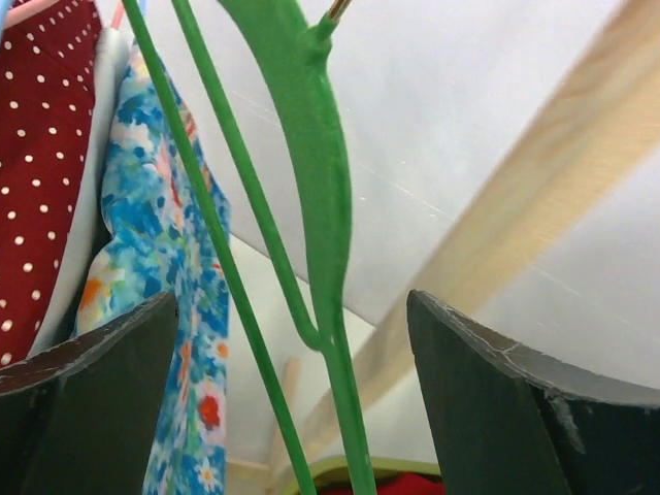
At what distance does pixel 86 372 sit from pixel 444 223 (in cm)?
40.5

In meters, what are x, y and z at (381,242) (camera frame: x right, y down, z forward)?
(0.056, -0.005, 0.512)

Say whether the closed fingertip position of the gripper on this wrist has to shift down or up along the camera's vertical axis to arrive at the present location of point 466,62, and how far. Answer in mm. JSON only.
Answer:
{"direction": "up", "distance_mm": 157}

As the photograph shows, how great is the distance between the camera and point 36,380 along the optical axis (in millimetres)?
72

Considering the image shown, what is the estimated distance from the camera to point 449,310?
4.89 inches

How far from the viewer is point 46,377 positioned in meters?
0.073

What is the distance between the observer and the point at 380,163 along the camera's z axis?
0.443m

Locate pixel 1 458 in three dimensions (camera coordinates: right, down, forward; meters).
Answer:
(-0.045, 0.029, 0.057)

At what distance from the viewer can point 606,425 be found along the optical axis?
2.23 inches

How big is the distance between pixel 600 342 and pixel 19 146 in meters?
0.494

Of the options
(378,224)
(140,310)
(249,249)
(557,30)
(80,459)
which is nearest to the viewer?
(80,459)

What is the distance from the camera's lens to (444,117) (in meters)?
0.381

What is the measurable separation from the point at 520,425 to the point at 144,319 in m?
0.089

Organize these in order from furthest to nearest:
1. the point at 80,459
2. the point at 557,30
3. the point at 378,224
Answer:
the point at 378,224, the point at 557,30, the point at 80,459

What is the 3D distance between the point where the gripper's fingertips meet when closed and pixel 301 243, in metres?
0.444

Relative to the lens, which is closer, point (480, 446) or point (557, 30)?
point (480, 446)

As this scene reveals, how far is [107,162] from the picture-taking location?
0.752 feet

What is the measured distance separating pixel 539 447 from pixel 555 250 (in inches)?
14.81

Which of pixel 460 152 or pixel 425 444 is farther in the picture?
pixel 425 444

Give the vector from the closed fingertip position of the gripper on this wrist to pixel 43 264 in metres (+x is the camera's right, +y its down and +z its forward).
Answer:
(-0.112, -0.010, 0.036)

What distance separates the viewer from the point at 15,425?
60 mm

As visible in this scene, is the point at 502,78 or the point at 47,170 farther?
the point at 502,78

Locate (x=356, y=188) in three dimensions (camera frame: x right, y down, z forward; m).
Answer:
(0.027, -0.063, 0.479)

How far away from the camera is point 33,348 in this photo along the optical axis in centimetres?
17.9

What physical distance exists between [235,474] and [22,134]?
1.358ft

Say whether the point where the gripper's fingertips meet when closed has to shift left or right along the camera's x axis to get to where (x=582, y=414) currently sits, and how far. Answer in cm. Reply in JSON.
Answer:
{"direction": "right", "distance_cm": 4.7}

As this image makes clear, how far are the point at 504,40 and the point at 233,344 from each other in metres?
0.428
